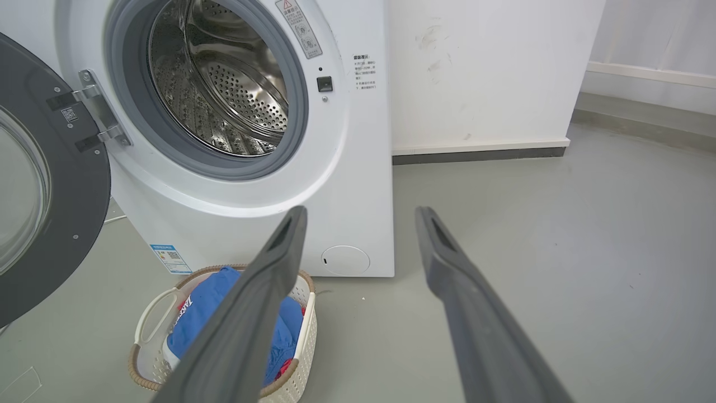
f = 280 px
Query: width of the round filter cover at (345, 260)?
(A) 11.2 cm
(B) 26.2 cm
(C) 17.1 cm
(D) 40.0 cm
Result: A
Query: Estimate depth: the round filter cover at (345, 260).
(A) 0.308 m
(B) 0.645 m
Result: B
